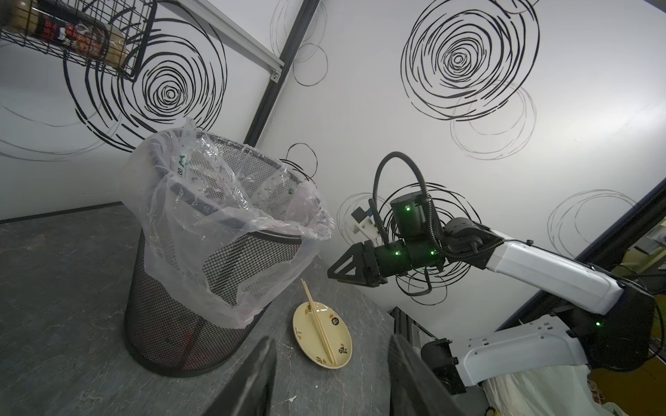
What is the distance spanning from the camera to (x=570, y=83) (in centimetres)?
56.8

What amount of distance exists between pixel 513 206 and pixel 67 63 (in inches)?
38.61

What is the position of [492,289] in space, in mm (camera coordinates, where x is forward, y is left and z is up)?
(701, -489, -222)

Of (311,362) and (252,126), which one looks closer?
(311,362)

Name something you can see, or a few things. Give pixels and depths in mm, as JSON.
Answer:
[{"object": "liner", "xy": [173, 231], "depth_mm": 203}]

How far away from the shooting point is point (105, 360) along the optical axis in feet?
0.989

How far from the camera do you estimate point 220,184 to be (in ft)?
1.226

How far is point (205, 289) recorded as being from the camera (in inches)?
9.22

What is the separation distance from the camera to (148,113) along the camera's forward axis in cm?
50.0

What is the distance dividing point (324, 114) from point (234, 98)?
27.0 cm

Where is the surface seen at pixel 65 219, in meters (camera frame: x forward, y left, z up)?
(0.419, 0.478, -0.016)

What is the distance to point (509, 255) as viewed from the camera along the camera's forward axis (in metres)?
0.372

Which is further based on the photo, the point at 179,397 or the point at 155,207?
the point at 179,397

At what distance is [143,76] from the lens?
0.452 meters

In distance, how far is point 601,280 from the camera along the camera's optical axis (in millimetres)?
350

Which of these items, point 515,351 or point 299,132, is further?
point 299,132

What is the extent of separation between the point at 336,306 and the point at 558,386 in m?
0.581

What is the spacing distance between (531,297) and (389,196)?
1.601 ft
